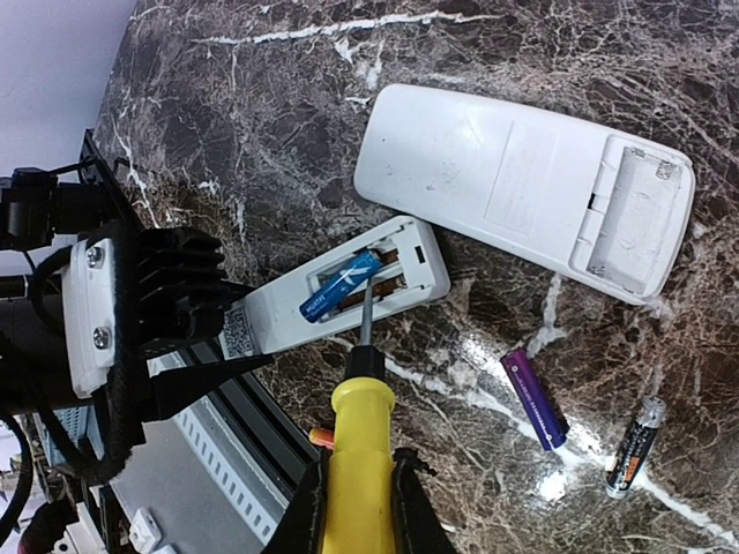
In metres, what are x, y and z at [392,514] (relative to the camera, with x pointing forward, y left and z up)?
(0.069, -0.007, -0.047)

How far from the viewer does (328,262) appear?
178mm

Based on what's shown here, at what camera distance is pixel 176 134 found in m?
0.304

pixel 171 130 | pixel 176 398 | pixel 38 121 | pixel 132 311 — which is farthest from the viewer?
pixel 38 121

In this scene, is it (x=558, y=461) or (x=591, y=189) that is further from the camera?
(x=558, y=461)

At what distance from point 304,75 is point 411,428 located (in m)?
0.201

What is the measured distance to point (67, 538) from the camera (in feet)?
1.915

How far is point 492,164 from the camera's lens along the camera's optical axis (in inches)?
5.21

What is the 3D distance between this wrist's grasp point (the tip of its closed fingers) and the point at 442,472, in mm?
94

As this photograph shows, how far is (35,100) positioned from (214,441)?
21.66 inches

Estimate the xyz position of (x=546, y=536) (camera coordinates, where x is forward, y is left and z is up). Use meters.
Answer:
(0.137, -0.084, -0.115)

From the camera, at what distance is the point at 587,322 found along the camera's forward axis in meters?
0.130

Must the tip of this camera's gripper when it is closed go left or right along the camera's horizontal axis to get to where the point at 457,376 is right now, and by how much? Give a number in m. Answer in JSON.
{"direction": "right", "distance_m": 0.043}

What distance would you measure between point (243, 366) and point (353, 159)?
0.119 meters

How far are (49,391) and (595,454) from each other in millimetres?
226

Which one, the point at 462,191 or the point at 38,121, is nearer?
the point at 462,191

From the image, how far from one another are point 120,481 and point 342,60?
0.623 meters

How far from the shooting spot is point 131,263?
90mm

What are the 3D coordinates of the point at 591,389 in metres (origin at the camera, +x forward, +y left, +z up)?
(0.129, -0.089, -0.043)

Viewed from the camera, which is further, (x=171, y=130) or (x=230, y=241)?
(x=171, y=130)

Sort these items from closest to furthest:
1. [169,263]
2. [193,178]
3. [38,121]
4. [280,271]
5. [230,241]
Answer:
1. [169,263]
2. [280,271]
3. [230,241]
4. [193,178]
5. [38,121]

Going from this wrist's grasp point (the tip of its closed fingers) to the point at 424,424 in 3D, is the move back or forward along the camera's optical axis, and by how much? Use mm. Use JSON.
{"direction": "forward", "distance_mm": 80}

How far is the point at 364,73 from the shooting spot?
0.185 m

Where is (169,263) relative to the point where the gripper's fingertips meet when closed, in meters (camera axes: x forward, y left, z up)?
(0.012, 0.055, 0.056)

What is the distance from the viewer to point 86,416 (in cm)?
54.6

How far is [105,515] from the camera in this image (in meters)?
0.523
